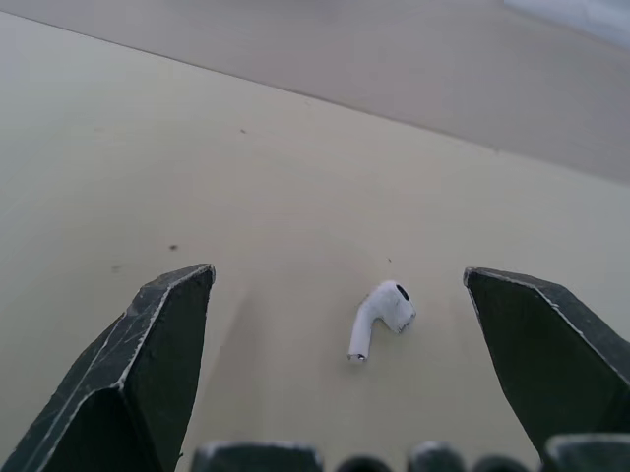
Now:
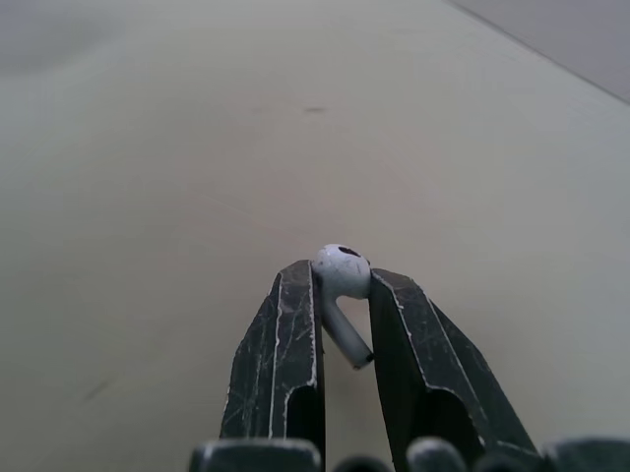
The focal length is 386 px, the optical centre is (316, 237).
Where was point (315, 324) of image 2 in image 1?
on the gripper
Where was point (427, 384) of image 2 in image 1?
on the gripper
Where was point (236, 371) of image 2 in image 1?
on the gripper
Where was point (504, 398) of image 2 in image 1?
on the gripper
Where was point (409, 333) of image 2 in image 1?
on the gripper
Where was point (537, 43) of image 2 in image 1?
[362, 110]
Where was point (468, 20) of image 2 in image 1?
[297, 104]
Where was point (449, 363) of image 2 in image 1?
on the gripper
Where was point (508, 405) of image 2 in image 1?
on the gripper
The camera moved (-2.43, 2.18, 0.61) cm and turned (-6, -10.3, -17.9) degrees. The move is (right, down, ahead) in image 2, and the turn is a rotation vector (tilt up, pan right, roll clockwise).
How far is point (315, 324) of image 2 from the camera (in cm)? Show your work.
In image 1: it moves with the camera, so can't triangulate
Depth by eye ≈ 6.8 cm
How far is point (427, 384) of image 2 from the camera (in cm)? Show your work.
In image 1: it moves with the camera, so can't triangulate
Depth by eye ≈ 5.9 cm
